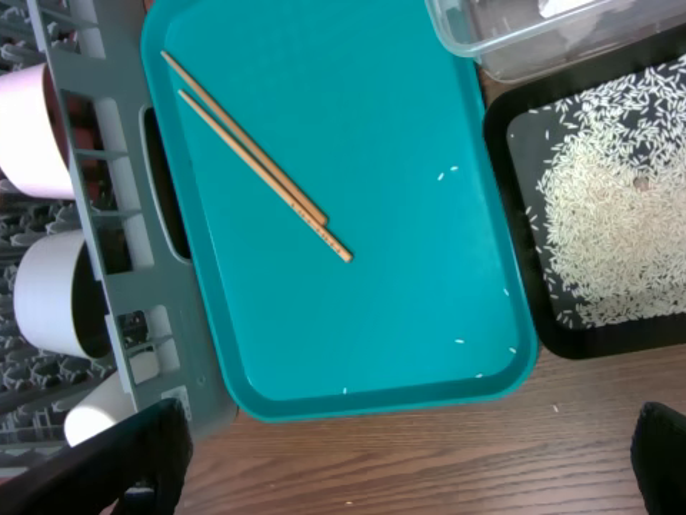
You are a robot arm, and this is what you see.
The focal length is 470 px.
Quick one: depth of the small cup at x=59, y=298? Reply in plain English. -> I'd say 0.352m.
longest dimension the small cup at x=59, y=298
Reply in plain English. -> Around 0.098m long.
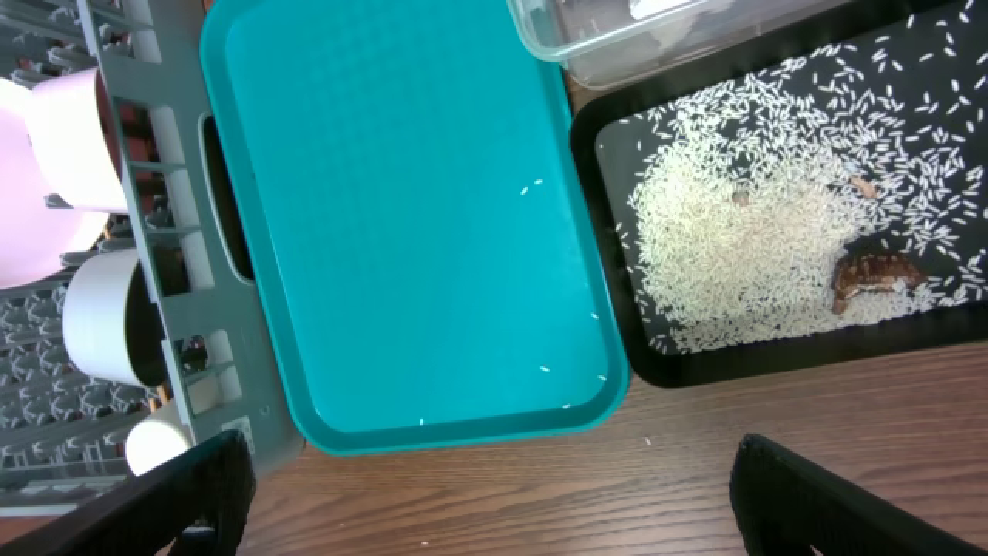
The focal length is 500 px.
Quick one: depth of the black tray? Reply in plain English. -> I'd say 0.278m.
